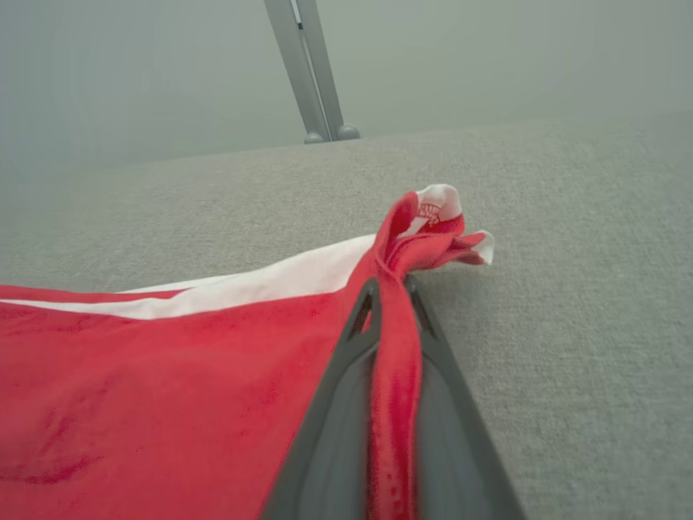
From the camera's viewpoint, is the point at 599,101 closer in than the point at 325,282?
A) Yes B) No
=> B) No
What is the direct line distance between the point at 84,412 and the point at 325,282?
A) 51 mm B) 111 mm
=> B) 111 mm
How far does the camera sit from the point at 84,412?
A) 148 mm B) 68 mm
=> A) 148 mm
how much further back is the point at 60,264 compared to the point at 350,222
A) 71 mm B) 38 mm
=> B) 38 mm
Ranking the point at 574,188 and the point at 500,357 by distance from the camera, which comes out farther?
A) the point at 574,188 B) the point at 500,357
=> A) the point at 574,188
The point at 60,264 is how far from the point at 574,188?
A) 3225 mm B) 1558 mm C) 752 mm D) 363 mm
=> D) 363 mm
